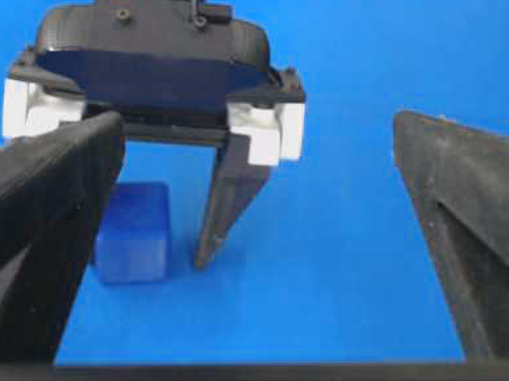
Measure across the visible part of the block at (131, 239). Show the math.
Actual size ≈ 5.2 cm
Opposite edges: (131, 183), (131, 283)
Apparent size = 283 - 183 = 100 px
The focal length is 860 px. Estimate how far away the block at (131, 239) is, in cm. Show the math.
Distance = focal length · actual size / apparent size = 860 · 5.2 / 100 = 44.7 cm
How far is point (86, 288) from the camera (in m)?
0.45
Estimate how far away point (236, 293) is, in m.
0.46
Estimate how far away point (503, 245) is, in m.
0.11
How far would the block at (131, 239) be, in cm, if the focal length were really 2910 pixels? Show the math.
Distance = focal length · actual size / apparent size = 2910 · 5.2 / 100 = 151.3 cm
